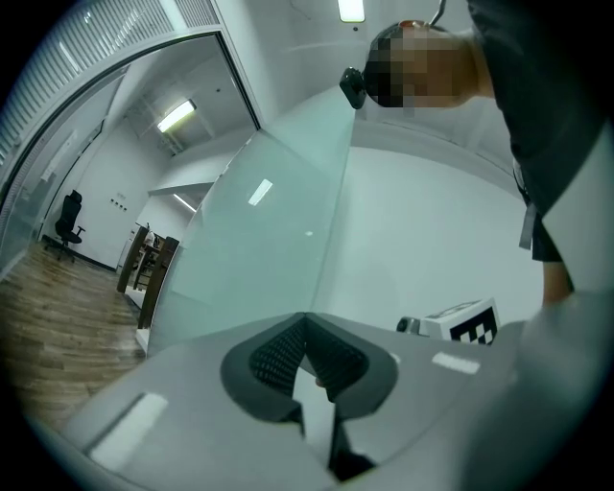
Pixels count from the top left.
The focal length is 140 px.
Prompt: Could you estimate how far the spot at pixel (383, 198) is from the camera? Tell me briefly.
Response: Roughly 79.1 centimeters from the viewpoint.

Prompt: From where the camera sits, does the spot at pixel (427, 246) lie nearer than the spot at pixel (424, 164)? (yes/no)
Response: Yes.

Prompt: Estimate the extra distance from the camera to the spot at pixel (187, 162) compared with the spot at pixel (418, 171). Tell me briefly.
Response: It's 96.6 centimeters deeper.

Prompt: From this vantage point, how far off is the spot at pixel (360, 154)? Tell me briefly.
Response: It's roughly 98.6 centimeters from the lens.

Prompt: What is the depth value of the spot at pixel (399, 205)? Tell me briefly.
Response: Looks like 75.3 centimeters.

